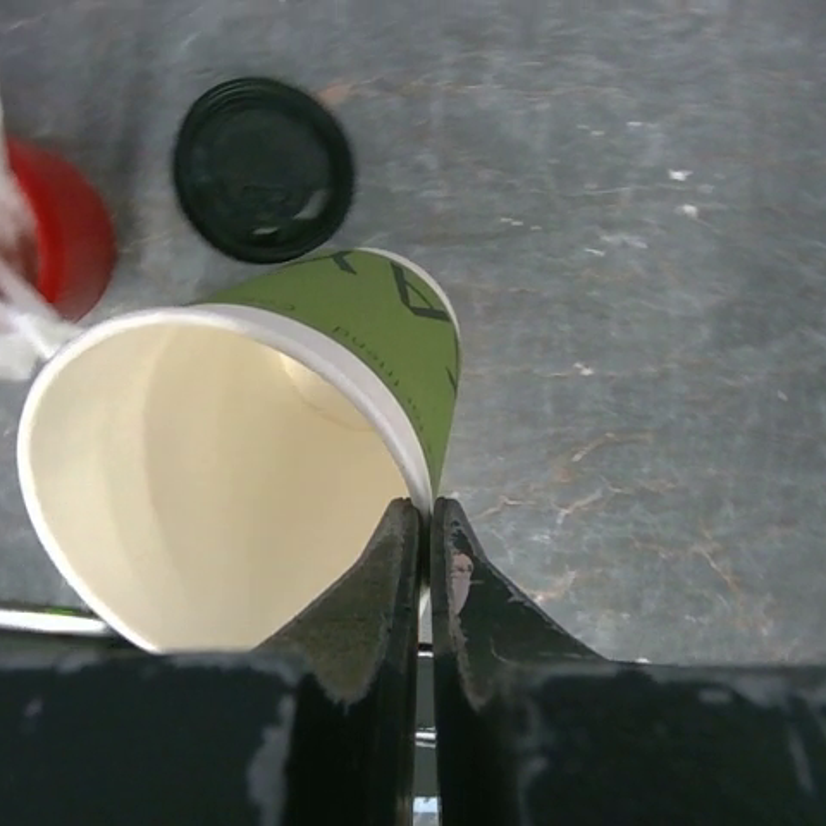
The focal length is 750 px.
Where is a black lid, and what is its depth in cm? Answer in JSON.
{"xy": [264, 155], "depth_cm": 39.6}
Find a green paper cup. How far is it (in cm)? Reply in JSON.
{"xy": [238, 417], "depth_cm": 19.9}
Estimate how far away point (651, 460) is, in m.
0.54
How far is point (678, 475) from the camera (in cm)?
54.4
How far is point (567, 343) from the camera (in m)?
0.50
